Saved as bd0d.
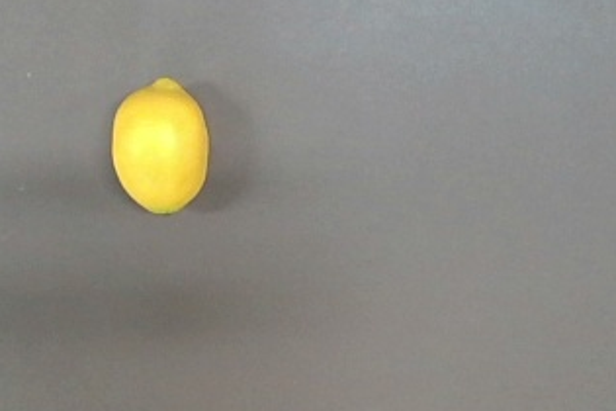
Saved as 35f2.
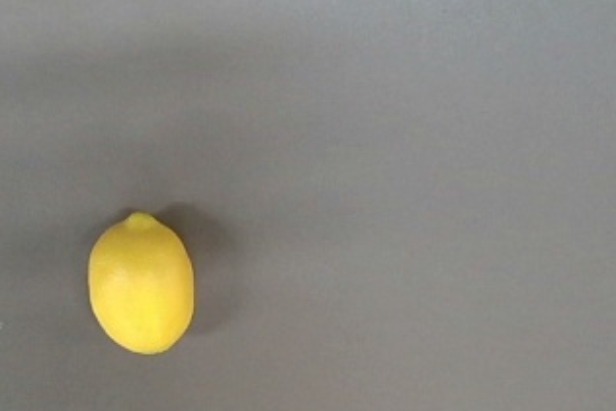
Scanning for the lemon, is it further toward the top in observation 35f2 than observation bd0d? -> no
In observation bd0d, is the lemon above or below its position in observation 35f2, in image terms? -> above
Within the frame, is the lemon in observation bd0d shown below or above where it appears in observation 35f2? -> above
